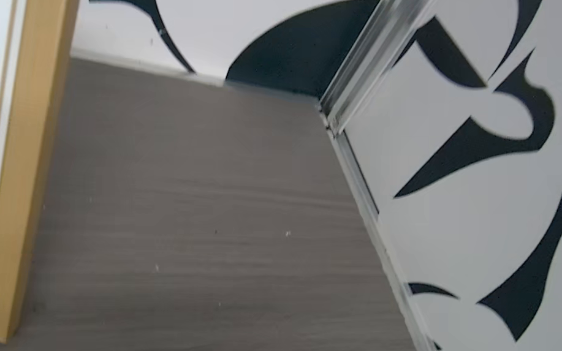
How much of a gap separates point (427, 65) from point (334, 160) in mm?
123

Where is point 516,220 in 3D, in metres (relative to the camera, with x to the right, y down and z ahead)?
(0.184, 0.038, 0.365)

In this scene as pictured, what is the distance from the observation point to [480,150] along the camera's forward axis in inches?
15.98

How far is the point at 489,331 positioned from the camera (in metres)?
0.366

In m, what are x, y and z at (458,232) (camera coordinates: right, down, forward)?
(0.159, 0.053, 0.410)

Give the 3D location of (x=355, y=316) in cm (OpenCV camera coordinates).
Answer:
(6.1, 11.4, 35.1)

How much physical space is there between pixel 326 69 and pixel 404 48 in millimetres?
88

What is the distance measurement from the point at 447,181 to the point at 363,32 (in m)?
0.192

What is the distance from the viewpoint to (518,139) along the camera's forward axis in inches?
14.90

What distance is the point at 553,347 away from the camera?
323 mm

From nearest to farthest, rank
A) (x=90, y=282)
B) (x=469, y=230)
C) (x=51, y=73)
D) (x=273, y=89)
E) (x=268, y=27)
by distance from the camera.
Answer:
(x=51, y=73)
(x=90, y=282)
(x=469, y=230)
(x=268, y=27)
(x=273, y=89)

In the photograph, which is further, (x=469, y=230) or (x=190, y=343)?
(x=469, y=230)

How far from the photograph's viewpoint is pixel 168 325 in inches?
10.44

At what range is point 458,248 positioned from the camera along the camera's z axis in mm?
407

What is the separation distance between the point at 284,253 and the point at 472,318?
17.5cm

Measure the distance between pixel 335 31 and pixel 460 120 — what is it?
17.2 centimetres

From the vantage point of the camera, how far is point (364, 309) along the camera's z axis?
0.362 metres

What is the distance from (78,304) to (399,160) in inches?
14.32

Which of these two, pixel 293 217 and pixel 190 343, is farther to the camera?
pixel 293 217

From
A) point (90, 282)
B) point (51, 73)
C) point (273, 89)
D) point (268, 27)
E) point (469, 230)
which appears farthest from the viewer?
point (273, 89)

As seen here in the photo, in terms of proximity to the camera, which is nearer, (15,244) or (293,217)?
(15,244)

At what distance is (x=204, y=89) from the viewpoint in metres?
0.478

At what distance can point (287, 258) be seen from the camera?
0.360m
